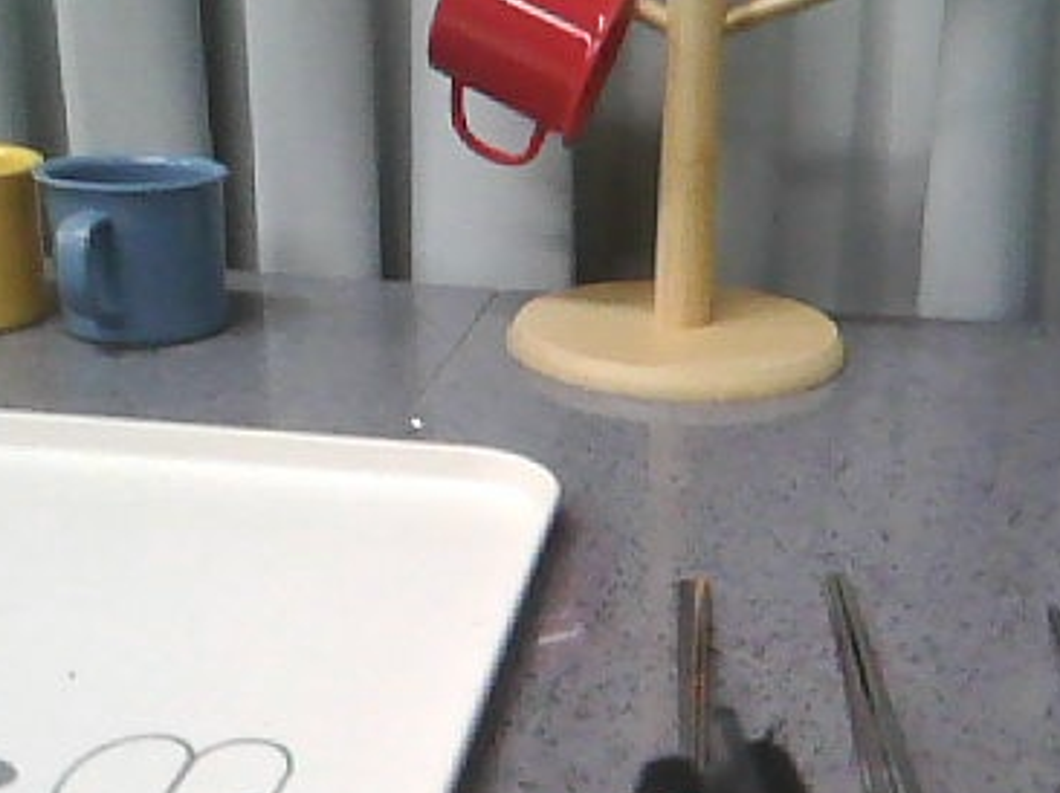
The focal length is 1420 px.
Is the blue mug at x=140, y=247's width under 15 cm? Yes or no?
Answer: yes
Range to the blue mug at x=140, y=247? A rough figure will do.
Answer: About 58 cm.
